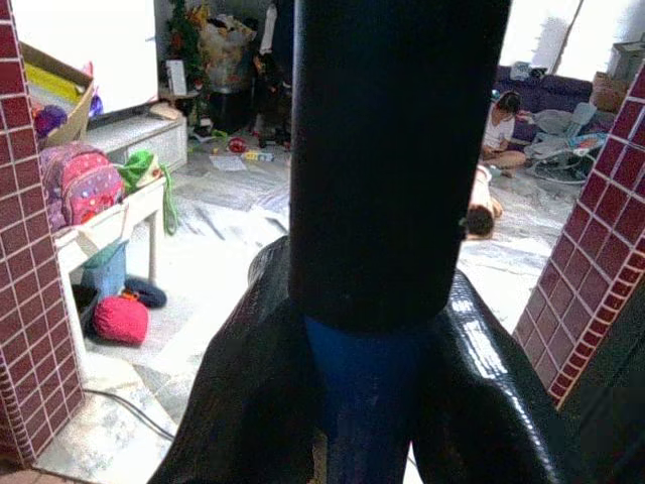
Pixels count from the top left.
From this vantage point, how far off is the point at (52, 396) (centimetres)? 87.1 cm.
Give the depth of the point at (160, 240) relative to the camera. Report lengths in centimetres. 132.1 cm.
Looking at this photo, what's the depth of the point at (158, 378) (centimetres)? 108.6 cm.
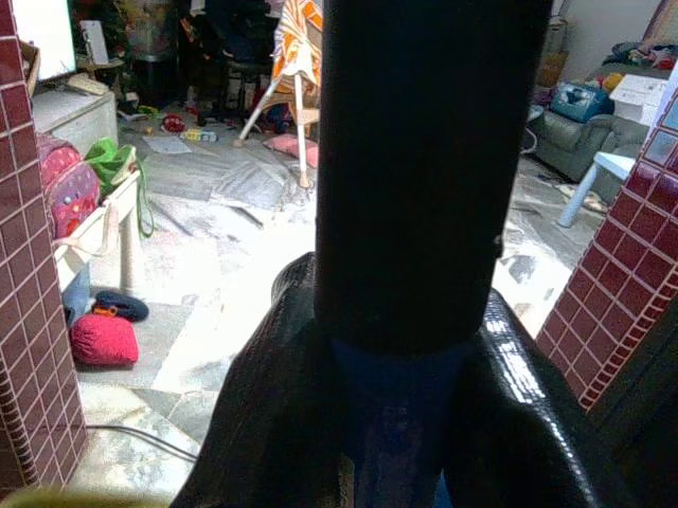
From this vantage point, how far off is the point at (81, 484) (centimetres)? 83.9 cm.
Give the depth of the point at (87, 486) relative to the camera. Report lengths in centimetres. 83.8 cm.
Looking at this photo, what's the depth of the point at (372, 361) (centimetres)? 5.9 cm.
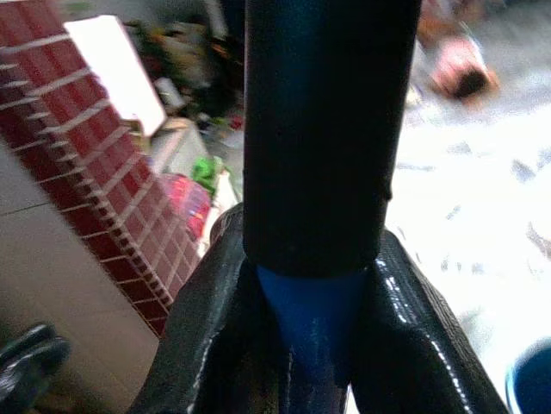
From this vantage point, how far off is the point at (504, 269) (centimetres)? 104.5 cm.
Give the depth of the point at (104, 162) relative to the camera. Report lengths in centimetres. 53.4 cm.
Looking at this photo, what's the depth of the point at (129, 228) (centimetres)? 55.4 cm.
